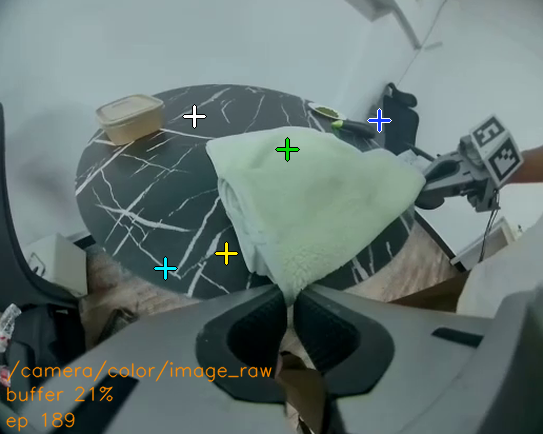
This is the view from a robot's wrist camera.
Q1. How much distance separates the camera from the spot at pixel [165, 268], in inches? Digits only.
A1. 5.0

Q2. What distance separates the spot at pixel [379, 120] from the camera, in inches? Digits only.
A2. 46.6

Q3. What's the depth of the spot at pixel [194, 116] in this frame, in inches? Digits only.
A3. 12.1

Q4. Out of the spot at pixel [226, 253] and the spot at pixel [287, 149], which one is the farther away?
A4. spot at pixel [287, 149]

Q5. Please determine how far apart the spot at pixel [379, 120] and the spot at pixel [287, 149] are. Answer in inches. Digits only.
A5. 64.1

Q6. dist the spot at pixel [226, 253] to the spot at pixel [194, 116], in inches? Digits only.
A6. 13.3

